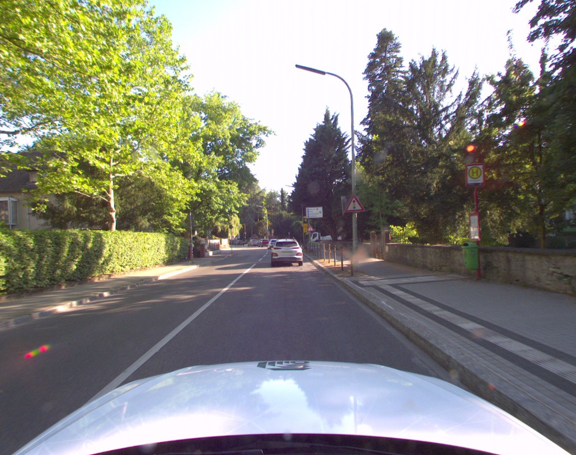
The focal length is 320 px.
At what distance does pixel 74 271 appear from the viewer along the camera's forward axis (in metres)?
11.2

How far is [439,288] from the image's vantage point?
772cm

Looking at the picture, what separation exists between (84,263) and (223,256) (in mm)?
19467

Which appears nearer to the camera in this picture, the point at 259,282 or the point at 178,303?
the point at 178,303

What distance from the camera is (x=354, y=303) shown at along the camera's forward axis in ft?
24.4

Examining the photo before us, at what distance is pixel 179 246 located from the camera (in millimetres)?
22870

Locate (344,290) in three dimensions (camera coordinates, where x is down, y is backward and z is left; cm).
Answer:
(182, -918, -162)

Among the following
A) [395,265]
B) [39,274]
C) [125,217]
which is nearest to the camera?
[39,274]

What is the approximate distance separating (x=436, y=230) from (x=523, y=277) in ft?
28.0

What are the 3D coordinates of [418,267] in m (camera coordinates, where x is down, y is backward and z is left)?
(1.60, -13.06, -5.29)

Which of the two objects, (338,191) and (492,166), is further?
(338,191)

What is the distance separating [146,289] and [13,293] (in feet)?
11.8

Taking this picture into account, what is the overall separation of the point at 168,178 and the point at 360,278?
16.5 metres

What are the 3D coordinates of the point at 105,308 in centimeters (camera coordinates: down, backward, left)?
(196, -764, 450)

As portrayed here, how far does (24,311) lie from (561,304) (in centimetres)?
1083

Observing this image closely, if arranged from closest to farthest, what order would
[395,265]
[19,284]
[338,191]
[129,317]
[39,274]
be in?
[129,317] → [19,284] → [39,274] → [395,265] → [338,191]

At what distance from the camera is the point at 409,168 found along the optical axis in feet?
48.6

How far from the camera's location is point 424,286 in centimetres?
822

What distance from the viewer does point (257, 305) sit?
7.24 meters

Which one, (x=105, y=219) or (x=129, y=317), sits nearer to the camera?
(x=129, y=317)

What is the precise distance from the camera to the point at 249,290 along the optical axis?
9428 millimetres

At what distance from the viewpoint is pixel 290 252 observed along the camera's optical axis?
1780 centimetres

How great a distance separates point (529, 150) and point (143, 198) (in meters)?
22.8
